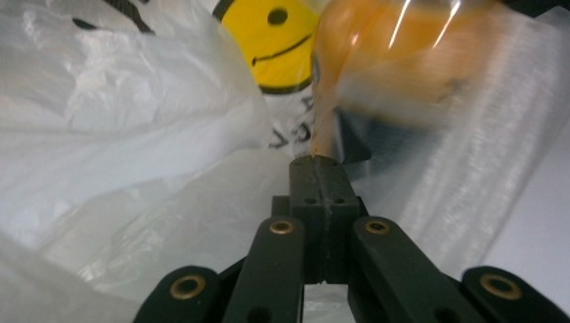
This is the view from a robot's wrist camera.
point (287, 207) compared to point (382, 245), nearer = Point (382, 245).
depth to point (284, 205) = 9.1 centimetres.
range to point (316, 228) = 8.0 centimetres.
